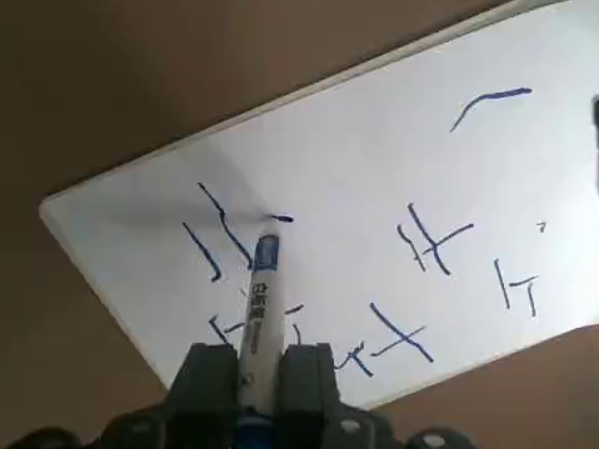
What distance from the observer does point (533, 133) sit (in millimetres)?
254

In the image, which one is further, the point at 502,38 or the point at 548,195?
the point at 548,195

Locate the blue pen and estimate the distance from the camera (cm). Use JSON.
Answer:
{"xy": [261, 318], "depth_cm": 15.6}

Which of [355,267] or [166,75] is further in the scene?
[355,267]

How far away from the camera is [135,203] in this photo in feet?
0.779

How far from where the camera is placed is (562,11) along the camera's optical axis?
0.224m

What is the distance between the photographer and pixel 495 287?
299 mm

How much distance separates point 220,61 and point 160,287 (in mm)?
123

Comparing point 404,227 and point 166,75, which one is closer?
point 166,75

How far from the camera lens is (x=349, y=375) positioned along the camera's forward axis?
1.029 ft

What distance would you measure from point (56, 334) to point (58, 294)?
0.088ft

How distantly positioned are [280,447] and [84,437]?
0.244 meters

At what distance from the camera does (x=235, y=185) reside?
0.794 ft

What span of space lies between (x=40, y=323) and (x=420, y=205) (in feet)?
0.712

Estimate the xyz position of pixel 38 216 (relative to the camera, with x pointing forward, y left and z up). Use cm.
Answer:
(23.4, 12.8, 0.4)

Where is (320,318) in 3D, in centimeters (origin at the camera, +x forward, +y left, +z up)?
(28.9, -1.2, -5.6)

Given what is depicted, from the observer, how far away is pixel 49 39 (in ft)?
0.656

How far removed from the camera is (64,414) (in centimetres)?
29.3
